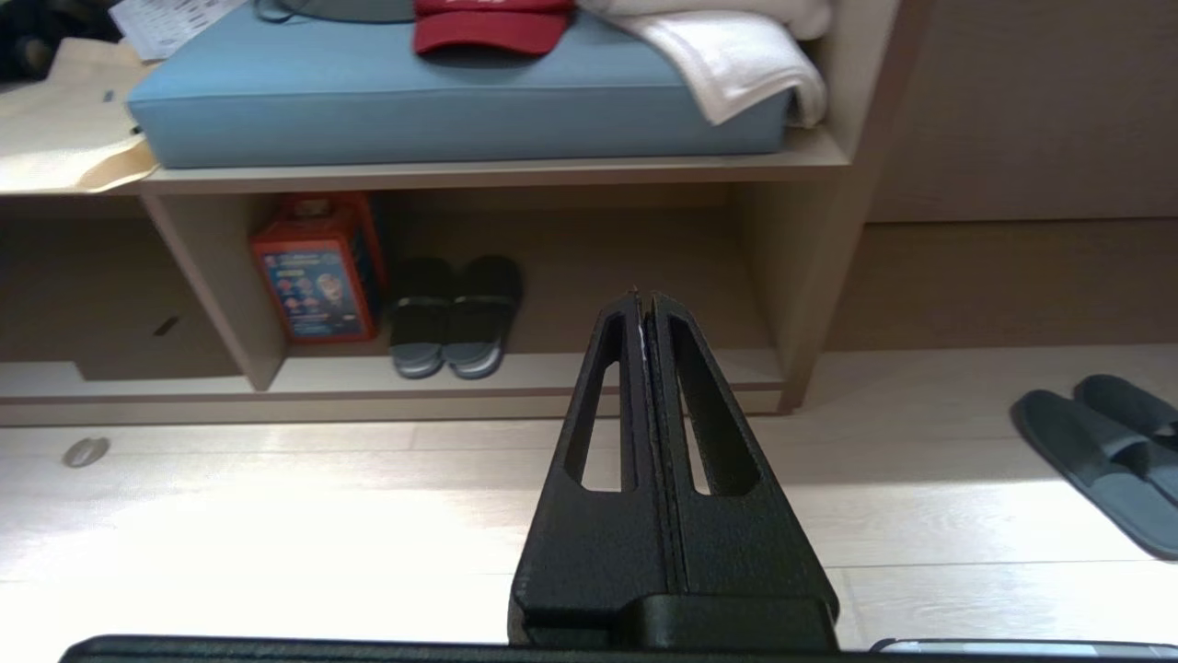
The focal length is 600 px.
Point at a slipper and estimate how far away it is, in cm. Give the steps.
Position in the image: (489, 297)
Edge pixels: (451, 308), (510, 325)
Size in the image = √((510 − 451)² + (325 − 308)²) = 61 px
True size ≈ 10.1 cm
Distance from the camera = focal length × true size ÷ size in the image = 600 × 10.1 ÷ 61 = 99.3 cm
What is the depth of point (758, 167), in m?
0.67
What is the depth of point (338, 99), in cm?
63.2
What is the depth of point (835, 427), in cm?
93.0
